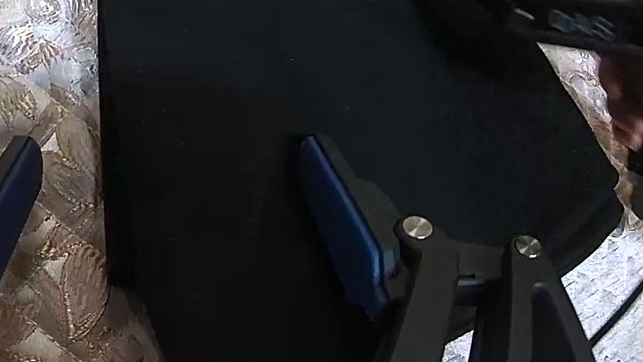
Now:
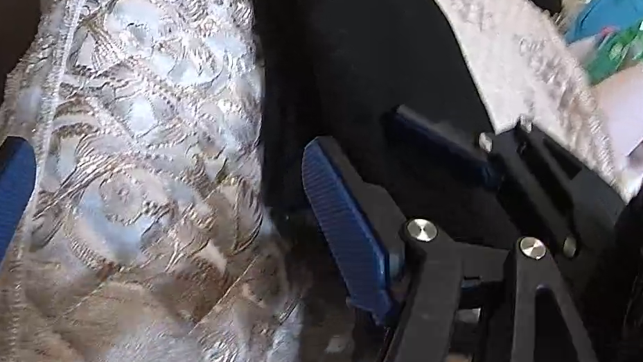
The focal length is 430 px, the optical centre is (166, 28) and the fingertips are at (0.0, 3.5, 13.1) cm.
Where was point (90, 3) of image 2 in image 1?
out of view
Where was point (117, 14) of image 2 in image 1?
out of view
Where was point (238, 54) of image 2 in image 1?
[68, 81]
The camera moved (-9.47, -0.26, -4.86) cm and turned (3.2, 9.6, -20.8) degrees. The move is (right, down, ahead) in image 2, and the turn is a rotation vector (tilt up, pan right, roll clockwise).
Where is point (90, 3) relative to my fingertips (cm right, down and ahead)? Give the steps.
Same point in image 1: out of view, so can't triangulate
Depth by eye ≈ 17.9 cm
Right of the camera = (x − centre x) × depth ÷ focal length = (90 − 166) × 17.9 ÷ 430 = -3.2 cm
Down from the camera = (y − centre y) × depth ÷ focal length = (3 − 28) × 17.9 ÷ 430 = -1.0 cm
Offset = (right, down, depth) − fingertips = (-3.2, -1.0, 17.9) − (0.0, 3.5, 13.1) = (-3.2, -4.5, 4.8) cm
Between the fingers? no
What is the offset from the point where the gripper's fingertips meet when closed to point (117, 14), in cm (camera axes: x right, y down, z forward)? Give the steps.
Same point in image 1: out of view, so can't triangulate
Depth by eye ≈ 17.3 cm
Right of the camera = (x − centre x) × depth ÷ focal length = (117 − 166) × 17.3 ÷ 430 = -2.0 cm
Down from the camera = (y − centre y) × depth ÷ focal length = (14 − 28) × 17.3 ÷ 430 = -0.6 cm
Offset = (right, down, depth) − fingertips = (-2.0, -0.6, 17.3) − (0.0, 3.5, 13.1) = (-2.0, -4.1, 4.2) cm
Between the fingers? no
